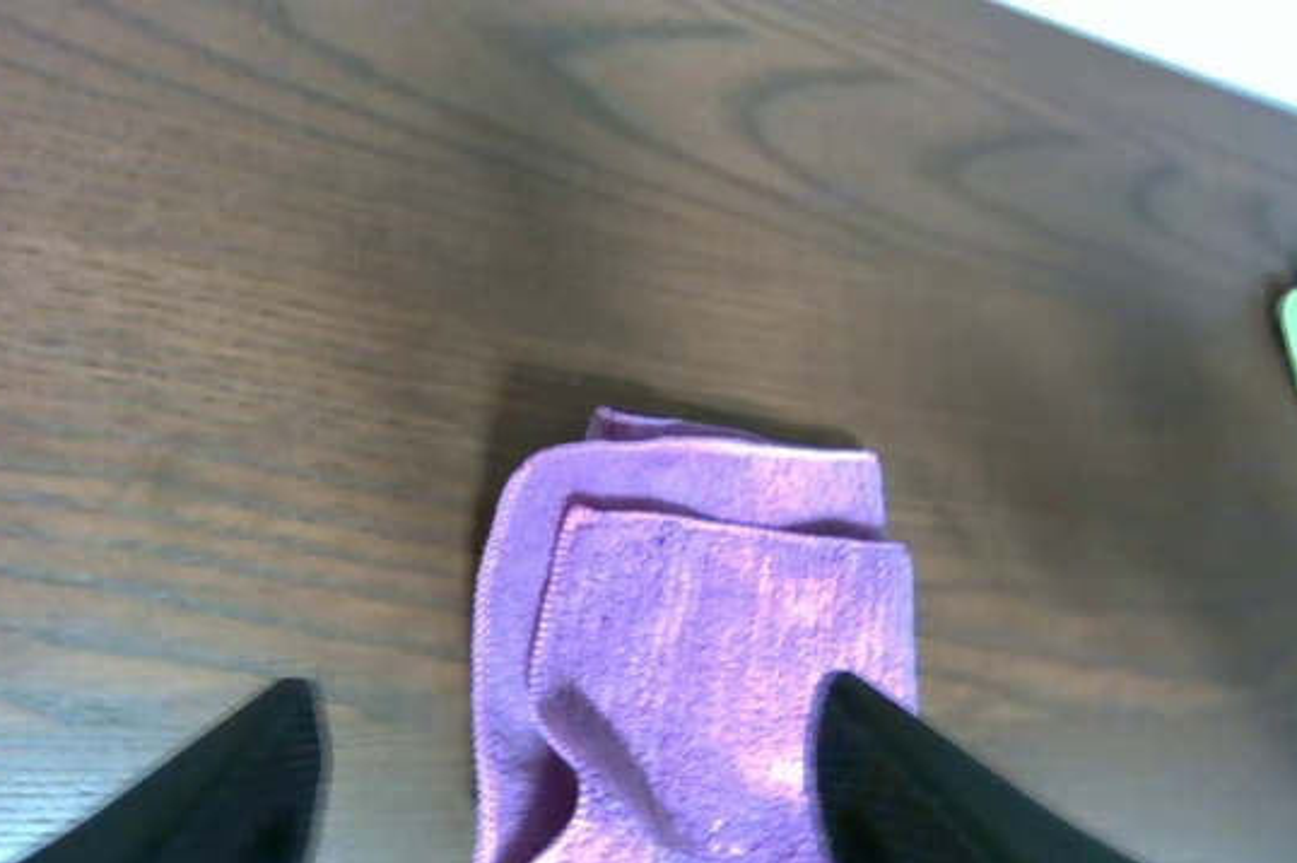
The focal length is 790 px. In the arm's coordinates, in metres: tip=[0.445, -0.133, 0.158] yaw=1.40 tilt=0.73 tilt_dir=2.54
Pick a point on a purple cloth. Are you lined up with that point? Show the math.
Purple cloth: at (705, 618)
Spot straight below the gripper: (365, 638)
Offset right in the image: about 0.106 m
Offset up in the image: about 0.007 m
Image right, in the arm's axes = (cos(yaw), sin(yaw)) = (cos(1.40), sin(1.40)) = (0.170, 0.985)
Image up, in the arm's axes = (-sin(yaw), cos(yaw)) = (-0.985, 0.170)
Move = offset right * image right + offset up * image up = 0.106 * (0.170, 0.985) + 0.007 * (-0.985, 0.170) = (0.011, 0.106) m
Goal = tip + move = (0.445, -0.133) + (0.011, 0.106) = (0.456, -0.027) m
Distance to move = sqrt(0.011^2 + 0.106^2) = 0.107 m
Lined up (within 0.02 m)? 0.107 >= 0.02, so no
